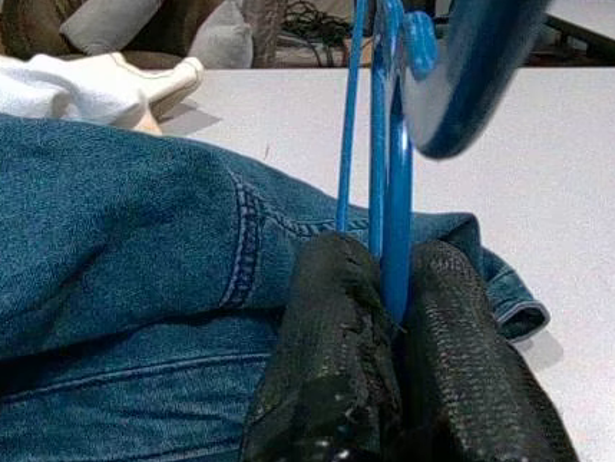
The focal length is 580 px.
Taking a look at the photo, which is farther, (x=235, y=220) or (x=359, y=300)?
(x=235, y=220)

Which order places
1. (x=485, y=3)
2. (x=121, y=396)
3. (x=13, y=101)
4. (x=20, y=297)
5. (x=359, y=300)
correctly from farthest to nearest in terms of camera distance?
(x=13, y=101) > (x=121, y=396) > (x=20, y=297) > (x=359, y=300) > (x=485, y=3)

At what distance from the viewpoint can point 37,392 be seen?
215 mm

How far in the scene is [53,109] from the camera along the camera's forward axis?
0.923ft

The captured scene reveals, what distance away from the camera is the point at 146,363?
0.706 ft

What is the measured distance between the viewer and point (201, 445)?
0.216m

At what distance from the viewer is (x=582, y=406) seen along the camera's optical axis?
0.241 meters

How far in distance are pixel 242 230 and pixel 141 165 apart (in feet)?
0.143

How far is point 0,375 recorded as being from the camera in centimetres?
21.5

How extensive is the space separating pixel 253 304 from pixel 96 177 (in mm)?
74

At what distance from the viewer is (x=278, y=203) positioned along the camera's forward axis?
0.857 feet

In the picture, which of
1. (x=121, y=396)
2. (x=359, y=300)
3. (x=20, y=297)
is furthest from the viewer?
(x=121, y=396)

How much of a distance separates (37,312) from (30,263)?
0.016 meters

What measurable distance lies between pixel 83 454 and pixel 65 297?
0.062m

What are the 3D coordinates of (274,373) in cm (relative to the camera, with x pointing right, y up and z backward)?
(-0.4, -1.6, -6.6)

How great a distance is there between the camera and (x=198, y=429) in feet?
0.709

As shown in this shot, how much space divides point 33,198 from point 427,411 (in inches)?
7.17

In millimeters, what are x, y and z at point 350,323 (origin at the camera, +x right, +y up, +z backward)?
(5, -11, -67)

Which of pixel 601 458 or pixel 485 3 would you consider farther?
pixel 601 458

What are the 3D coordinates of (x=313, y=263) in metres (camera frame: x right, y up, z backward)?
(0.001, -0.005, -0.080)

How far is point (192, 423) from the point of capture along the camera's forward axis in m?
0.216

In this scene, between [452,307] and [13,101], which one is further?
[13,101]

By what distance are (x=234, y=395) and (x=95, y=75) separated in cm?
18.7
